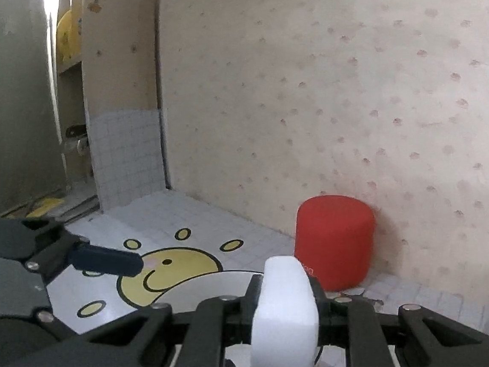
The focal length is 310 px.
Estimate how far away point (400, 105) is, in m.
0.256
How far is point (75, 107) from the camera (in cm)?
55.8
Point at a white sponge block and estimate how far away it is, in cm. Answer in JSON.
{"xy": [285, 316], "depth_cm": 8.0}
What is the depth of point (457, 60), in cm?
20.8
